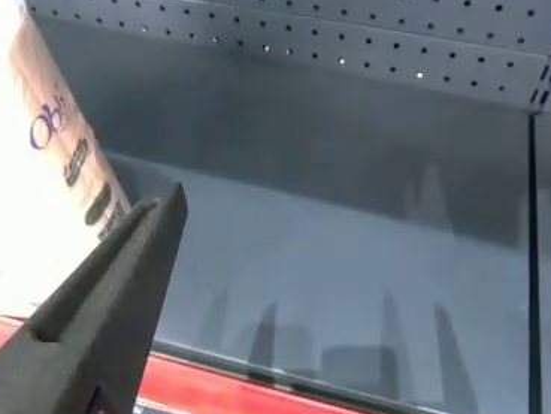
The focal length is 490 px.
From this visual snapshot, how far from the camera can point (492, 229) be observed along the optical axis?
35.0cm

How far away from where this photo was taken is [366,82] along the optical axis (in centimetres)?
45.4

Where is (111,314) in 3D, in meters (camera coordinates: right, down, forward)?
(-0.028, 0.019, 0.088)

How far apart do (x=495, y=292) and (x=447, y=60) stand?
21.5 centimetres

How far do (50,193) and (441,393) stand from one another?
0.24 meters

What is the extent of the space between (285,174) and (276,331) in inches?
5.06

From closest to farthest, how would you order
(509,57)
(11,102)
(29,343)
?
(29,343)
(11,102)
(509,57)

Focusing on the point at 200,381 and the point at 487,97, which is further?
the point at 487,97

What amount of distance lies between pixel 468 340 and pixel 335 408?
98 millimetres

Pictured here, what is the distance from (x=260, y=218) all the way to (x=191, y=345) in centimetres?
10.4

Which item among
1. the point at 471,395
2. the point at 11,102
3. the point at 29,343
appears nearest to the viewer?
the point at 29,343

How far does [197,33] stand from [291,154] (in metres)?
0.18

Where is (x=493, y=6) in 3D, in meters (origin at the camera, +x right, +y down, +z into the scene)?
(0.178, -0.164, 0.382)

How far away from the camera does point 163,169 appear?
0.40 metres

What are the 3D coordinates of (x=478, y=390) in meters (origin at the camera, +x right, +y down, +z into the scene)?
(0.126, 0.114, 0.288)

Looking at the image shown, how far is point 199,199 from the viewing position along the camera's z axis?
1.243 ft

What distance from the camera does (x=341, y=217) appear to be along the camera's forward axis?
1.202 feet

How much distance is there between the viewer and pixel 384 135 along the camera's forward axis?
16.20 inches

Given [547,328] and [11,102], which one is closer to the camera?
[11,102]

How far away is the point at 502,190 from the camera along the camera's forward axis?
1.210 ft

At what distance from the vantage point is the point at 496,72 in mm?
413

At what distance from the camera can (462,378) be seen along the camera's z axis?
29.3cm
